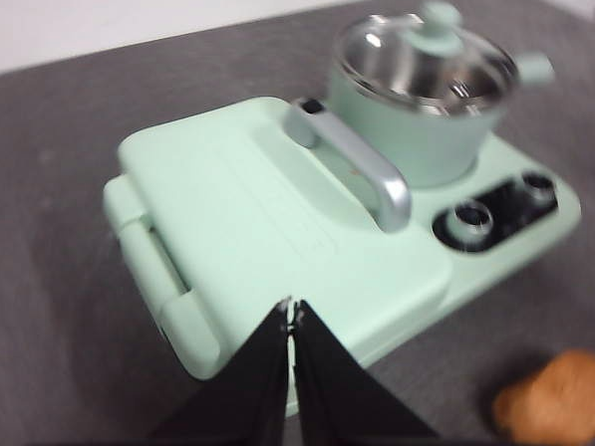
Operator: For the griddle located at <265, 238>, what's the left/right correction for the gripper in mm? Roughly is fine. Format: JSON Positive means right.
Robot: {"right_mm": -20}
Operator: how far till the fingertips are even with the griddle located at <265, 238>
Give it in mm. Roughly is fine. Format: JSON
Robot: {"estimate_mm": 189}
